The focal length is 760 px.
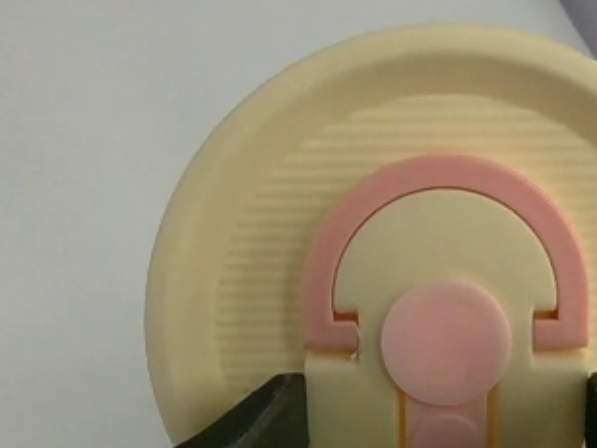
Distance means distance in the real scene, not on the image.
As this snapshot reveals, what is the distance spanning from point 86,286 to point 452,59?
390mm

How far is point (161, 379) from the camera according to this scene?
0.486ft

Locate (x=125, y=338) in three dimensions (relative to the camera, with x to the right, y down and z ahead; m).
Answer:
(-0.103, 0.070, 0.476)

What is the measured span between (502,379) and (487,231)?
2.7 centimetres

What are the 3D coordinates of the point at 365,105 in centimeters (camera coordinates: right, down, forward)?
(1.3, -2.2, 14.1)

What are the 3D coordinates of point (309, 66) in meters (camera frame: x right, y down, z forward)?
(0.002, -0.028, 0.139)

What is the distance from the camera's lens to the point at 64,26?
593 mm

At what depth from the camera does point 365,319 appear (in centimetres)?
13.8

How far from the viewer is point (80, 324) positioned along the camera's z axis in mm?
471

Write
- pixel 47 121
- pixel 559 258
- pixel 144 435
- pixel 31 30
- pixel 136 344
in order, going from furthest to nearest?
1. pixel 31 30
2. pixel 47 121
3. pixel 136 344
4. pixel 144 435
5. pixel 559 258

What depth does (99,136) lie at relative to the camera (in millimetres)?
551

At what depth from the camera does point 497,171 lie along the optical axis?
0.132m

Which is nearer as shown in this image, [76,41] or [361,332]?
[361,332]

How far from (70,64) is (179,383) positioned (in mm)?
469

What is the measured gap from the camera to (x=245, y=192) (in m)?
0.145

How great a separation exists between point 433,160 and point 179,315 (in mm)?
55

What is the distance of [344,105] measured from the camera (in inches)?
5.56

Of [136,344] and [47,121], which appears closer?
[136,344]

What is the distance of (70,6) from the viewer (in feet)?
1.986

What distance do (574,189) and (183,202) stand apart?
7.2 centimetres

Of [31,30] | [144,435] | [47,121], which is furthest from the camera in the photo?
[31,30]

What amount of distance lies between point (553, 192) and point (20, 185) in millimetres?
432

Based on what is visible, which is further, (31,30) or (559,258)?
(31,30)
